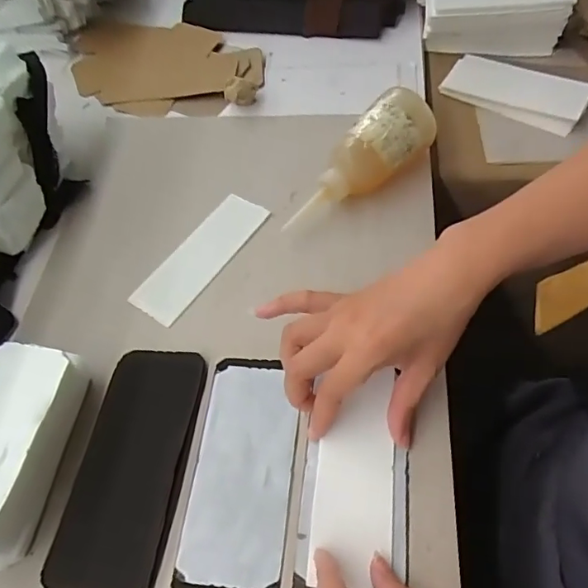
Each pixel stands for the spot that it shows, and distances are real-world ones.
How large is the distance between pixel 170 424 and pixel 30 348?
0.118 meters

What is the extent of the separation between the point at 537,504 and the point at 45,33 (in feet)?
2.374

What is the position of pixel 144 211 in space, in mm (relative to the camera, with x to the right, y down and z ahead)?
(-179, -99, 597)

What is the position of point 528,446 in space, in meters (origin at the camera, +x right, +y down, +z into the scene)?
(0.205, 0.133, 0.435)

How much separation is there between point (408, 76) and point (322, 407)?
0.414 metres

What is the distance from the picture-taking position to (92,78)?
0.598 metres

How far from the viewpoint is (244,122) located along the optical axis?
54.3 cm

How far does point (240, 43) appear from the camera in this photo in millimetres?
619

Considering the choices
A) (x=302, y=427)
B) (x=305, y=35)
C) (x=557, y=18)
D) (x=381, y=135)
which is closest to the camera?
(x=302, y=427)

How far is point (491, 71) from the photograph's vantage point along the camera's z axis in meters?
0.563

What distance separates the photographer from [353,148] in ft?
1.437

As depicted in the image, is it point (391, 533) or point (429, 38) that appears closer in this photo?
point (391, 533)

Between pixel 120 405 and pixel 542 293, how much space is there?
0.311m

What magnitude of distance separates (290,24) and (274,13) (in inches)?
0.91

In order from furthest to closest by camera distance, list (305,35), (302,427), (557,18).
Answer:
(305,35), (557,18), (302,427)

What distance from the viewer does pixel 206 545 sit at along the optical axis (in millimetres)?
328

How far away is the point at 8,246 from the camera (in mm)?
454

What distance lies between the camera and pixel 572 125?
508 millimetres

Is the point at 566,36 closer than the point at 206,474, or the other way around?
the point at 206,474

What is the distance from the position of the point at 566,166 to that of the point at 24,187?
1.516ft

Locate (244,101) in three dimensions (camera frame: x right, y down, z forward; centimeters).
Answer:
(-5.4, -21.2, 54.9)

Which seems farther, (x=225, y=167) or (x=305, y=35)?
(x=305, y=35)

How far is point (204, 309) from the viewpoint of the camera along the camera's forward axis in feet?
1.387
